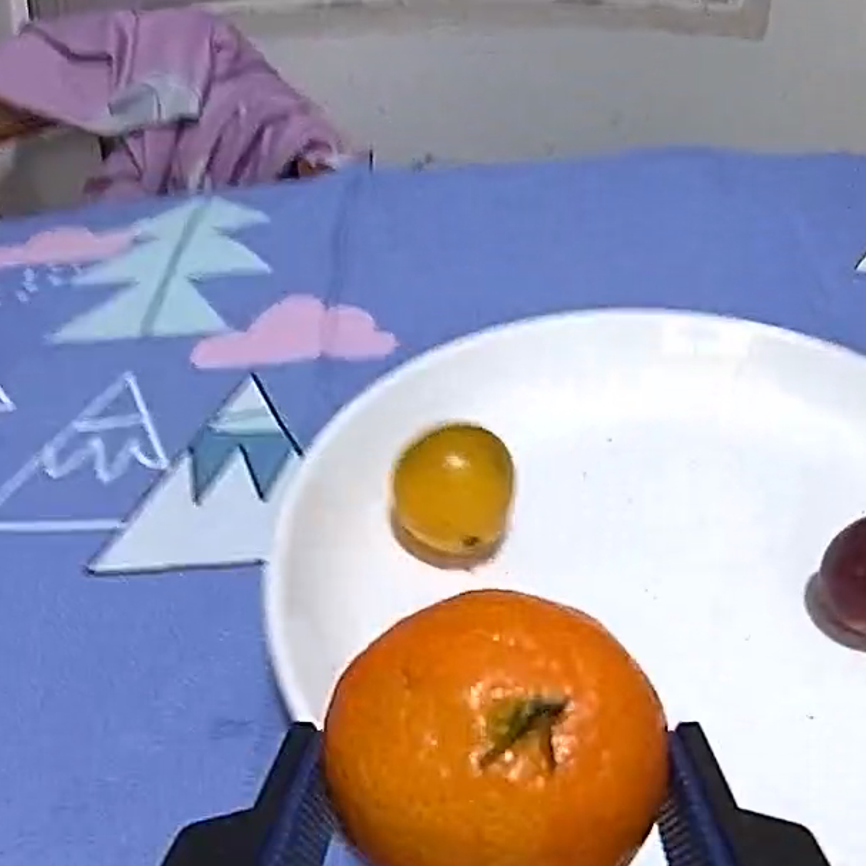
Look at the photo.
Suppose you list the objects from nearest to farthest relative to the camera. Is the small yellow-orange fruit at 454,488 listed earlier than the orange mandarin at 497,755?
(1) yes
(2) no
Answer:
2
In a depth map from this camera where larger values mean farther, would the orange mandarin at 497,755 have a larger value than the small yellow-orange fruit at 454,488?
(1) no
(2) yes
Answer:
1
